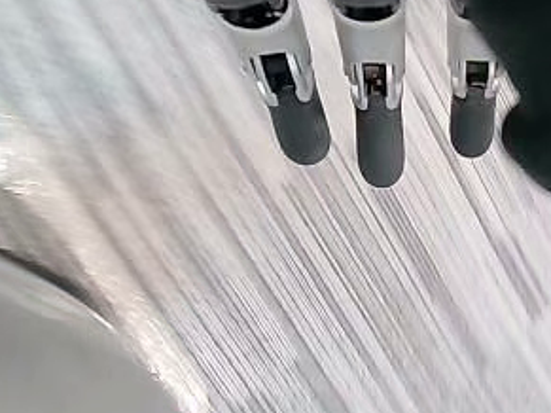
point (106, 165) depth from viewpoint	22 inches
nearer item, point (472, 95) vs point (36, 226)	point (472, 95)
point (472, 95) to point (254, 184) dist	19 inches
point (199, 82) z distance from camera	24 inches
